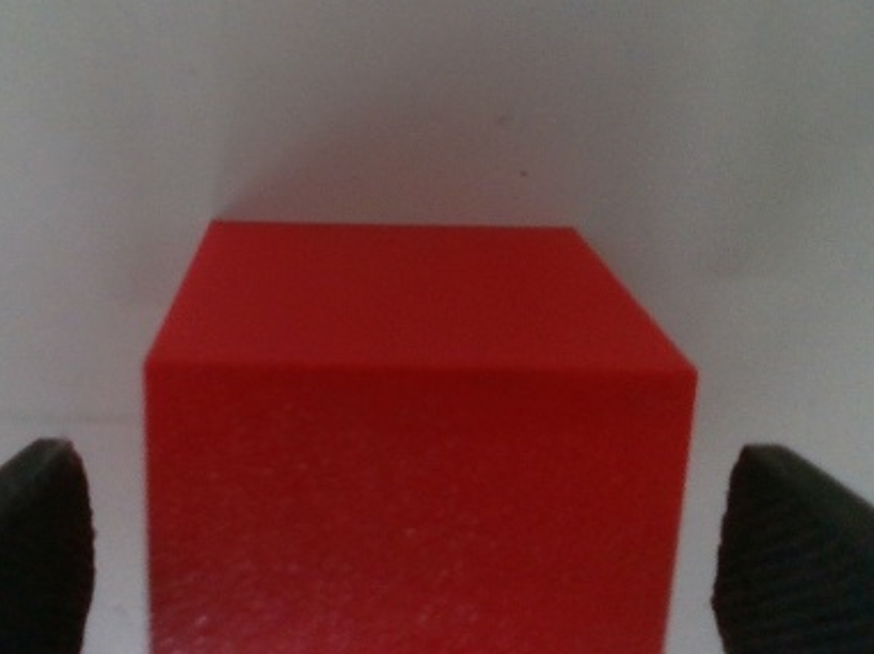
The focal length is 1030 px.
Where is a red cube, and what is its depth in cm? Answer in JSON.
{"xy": [422, 383], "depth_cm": 8.8}
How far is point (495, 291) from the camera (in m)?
0.109
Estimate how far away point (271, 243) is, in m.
0.126
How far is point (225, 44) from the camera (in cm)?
13.1
